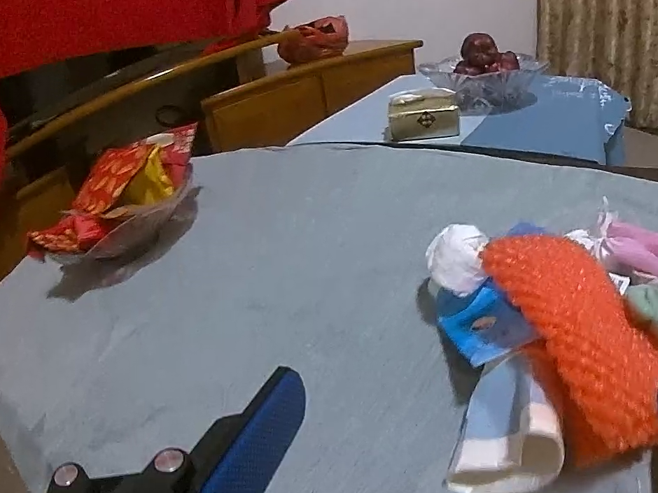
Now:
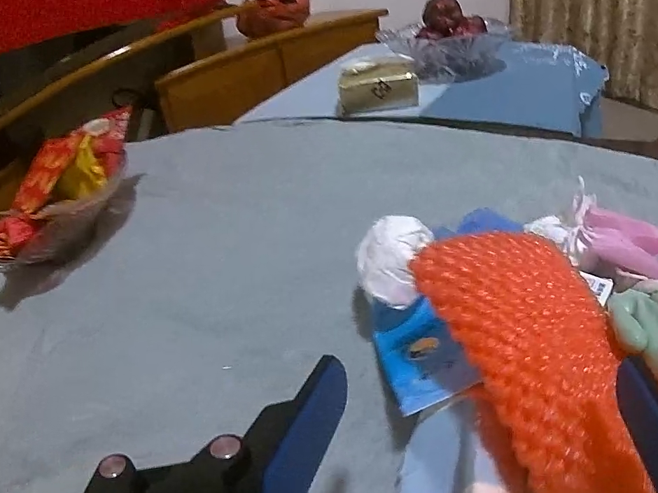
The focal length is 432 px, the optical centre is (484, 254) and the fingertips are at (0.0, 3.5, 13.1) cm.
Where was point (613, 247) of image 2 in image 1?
[630, 252]
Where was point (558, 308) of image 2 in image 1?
[588, 287]
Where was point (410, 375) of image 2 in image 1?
[474, 342]
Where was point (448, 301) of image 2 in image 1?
[510, 278]
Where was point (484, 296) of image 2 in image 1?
[537, 276]
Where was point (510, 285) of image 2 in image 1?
[554, 269]
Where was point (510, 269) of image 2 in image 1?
[554, 259]
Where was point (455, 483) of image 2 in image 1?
[511, 417]
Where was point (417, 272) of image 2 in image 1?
[486, 259]
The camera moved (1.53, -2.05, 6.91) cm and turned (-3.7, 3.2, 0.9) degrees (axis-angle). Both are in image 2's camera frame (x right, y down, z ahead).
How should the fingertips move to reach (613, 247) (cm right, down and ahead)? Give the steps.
In image 1: (630, 252)
Lens distortion: small
Without the rotation = (630, 252) rotated by (3.7, -3.2, -0.9) degrees = (604, 222)
Disparity in y = 222 − 247 = -25 px
Pixels from centre = 222 − 254 = -32 px
Depth = (focal length × move down − pixels from centre × move ahead) ÷ disparity = (432 × (-2.05) − (-32) × 6.91) ÷ (-25) = (-885.6 − (-221.12)) ÷ (-25) = -664.48 ÷ (-25) = 26.6 cm
Right of the camera ≈ 8.2 cm
Down from the camera ≈ -0.5 cm
From the fingertips = (right, down, depth) − fingertips = (8.2, -0.5, 26.6) − (0.0, 3.5, 13.1) = (8.2, -4.0, 13.5) cm
Between the fingers? no
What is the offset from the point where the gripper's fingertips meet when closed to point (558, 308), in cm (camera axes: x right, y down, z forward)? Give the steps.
In image 1: (588, 287)
Lens distortion: small
Without the rotation = (588, 287) rotated by (3.7, -3.2, -0.9) degrees = (563, 257)
Disparity in y = 257 − 308 = -51 px
Pixels from centre = 257 − 254 = 3 px
Depth = (focal length × move down − pixels from centre × move ahead) ÷ disparity = (432 × (-2.05) − 3 × 6.91) ÷ (-51) = (-885.6 − 20.73) ÷ (-51) = -906.33 ÷ (-51) = 17.8 cm
Right of the camera = (x − centre x) × depth ÷ focal length = (558 − 484) × 17.8 ÷ 432 = 3.0 cm
Down from the camera = (y − centre y) × depth ÷ focal length = (308 − 254) × 17.8 ÷ 432 = 2.2 cm
From the fingertips = (right, down, depth) − fingertips = (3.0, 2.2, 17.8) − (0.0, 3.5, 13.1) = (3.0, -1.3, 4.7) cm
Between the fingers? no
